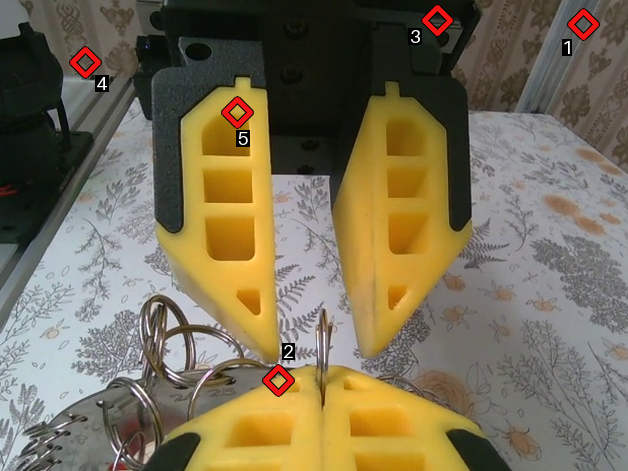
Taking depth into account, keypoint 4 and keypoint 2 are 28.8 inches apart.
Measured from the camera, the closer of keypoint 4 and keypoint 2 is keypoint 2.
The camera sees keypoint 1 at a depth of 26.0 inches.
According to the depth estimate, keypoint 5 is 3.7 inches from the camera.
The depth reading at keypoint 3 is 4.7 inches.
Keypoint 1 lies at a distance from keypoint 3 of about 29.3 inches.
